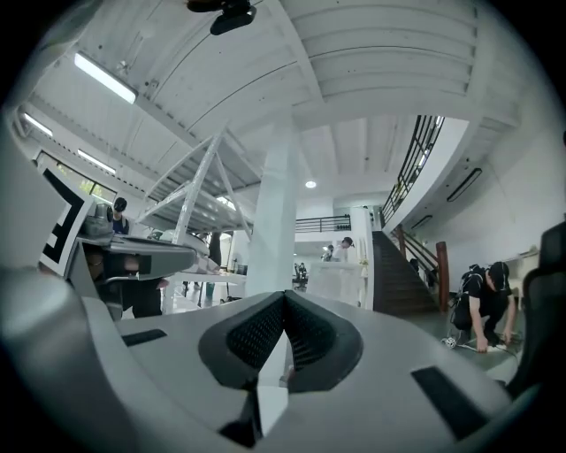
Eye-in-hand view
Operator: What's the depth to pixel 285,136?
Robot: 107.5 centimetres
Operator: Please tell me the depth of pixel 217,165 as seen from the camera.
Robot: 67.0 centimetres
Operator: Distance of pixel 287,280 from the lens?
Robot: 83.3 centimetres
